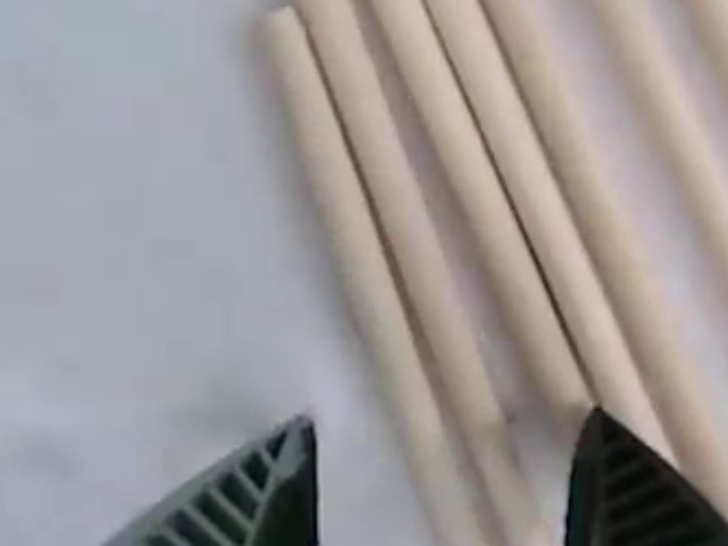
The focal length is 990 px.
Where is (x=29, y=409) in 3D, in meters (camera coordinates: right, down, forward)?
(-0.049, 0.020, 0.146)

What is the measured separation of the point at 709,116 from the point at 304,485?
7.5 centimetres

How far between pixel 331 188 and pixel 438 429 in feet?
0.128

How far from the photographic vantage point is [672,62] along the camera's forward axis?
5.40 inches

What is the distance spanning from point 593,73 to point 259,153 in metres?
0.048

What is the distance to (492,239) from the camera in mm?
140

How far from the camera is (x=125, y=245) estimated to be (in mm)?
140

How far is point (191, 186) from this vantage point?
138 millimetres

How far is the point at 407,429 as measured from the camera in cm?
14.6

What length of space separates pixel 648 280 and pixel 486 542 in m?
0.046

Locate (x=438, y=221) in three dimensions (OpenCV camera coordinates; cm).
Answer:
(1.1, -0.7, 14.2)

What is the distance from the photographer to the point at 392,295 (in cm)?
14.2

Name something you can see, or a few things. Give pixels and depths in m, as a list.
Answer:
- chopsticks (420, 73): 0.135 m

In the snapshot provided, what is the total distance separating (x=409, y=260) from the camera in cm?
14.0

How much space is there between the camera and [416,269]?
0.140m
